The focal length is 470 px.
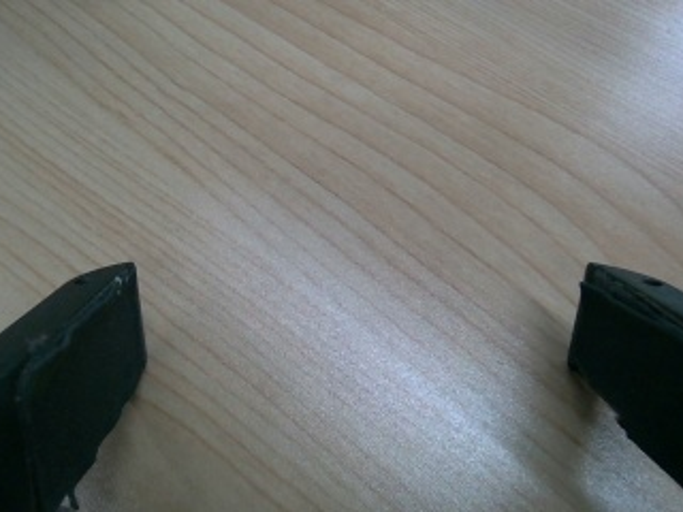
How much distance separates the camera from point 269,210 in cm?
11.5

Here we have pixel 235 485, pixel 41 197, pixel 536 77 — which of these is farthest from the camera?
pixel 536 77

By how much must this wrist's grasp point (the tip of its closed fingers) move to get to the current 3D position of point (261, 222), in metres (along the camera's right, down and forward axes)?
(-0.022, -0.015, 0.001)

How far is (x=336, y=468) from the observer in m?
0.090

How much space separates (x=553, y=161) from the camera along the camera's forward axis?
0.413ft

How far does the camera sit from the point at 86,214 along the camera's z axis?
112 millimetres

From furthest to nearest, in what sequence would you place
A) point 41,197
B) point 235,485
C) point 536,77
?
point 536,77 → point 41,197 → point 235,485

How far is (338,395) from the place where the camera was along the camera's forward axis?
9.6 cm

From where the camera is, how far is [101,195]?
115 mm

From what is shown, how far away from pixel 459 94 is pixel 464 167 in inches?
1.03

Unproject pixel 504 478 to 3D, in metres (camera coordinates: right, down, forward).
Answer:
(0.031, 0.043, 0.090)

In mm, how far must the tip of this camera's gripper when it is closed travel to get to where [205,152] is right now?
53

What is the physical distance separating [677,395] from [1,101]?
6.68 inches

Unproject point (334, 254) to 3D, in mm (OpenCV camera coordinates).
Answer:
(-2, 0, 110)

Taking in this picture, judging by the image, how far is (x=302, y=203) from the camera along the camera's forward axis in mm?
116

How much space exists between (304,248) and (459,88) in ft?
0.226

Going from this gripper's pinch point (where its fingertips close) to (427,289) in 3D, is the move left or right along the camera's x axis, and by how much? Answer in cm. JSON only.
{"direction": "right", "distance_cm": 1.7}

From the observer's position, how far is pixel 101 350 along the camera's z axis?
0.068 meters

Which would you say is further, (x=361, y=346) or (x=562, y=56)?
(x=562, y=56)

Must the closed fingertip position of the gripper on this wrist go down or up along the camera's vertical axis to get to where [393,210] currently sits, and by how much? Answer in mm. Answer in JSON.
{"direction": "up", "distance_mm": 18}

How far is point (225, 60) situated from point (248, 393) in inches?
3.91

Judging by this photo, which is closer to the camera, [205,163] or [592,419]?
[592,419]

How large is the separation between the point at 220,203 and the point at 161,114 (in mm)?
36

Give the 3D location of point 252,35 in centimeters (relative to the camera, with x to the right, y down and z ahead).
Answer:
(-2.8, -7.0, 14.4)

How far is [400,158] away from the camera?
0.124m

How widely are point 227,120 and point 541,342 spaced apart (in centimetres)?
9.7

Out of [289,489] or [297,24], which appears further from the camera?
[297,24]
